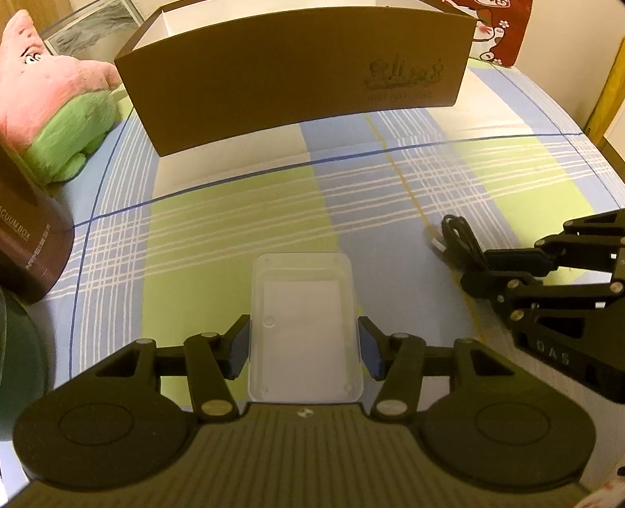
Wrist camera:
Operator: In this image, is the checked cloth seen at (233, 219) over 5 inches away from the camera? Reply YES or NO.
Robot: YES
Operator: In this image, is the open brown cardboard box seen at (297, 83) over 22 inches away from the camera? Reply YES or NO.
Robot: NO
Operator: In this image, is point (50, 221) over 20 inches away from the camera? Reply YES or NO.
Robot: NO
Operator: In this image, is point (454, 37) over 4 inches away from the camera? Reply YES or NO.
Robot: YES
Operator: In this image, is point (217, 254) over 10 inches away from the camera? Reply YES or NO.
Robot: NO
